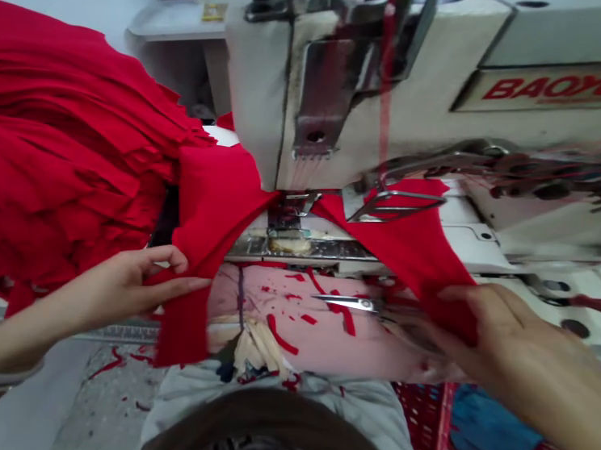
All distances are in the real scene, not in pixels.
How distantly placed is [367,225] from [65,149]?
0.327 metres

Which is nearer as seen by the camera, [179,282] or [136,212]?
[179,282]

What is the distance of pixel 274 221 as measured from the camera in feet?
0.894

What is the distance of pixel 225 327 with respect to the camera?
27.8 cm

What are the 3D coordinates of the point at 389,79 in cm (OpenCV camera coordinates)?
(3.0, -6.9, 9.3)

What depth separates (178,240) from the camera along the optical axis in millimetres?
259

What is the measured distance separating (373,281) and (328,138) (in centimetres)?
27.7

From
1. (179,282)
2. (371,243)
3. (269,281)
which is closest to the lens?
(179,282)

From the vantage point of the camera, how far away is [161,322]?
0.631 ft

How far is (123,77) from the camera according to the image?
0.806 feet

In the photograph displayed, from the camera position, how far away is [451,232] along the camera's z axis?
0.291 m

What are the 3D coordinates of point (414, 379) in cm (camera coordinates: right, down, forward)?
(11.8, 22.4, 33.2)

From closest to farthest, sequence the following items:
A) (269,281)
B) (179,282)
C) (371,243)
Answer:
(179,282) < (371,243) < (269,281)

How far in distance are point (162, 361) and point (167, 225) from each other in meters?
0.263

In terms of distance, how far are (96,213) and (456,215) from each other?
407 mm

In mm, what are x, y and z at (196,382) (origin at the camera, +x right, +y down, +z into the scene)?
(-158, 317, 378)

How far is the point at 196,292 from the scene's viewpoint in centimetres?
22.0

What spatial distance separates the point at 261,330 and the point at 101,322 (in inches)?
6.68

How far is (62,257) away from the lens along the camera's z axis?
255mm

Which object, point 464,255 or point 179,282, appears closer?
point 179,282

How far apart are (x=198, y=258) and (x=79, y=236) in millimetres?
169

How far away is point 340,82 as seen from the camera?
0.094m

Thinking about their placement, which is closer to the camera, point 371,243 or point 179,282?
point 179,282
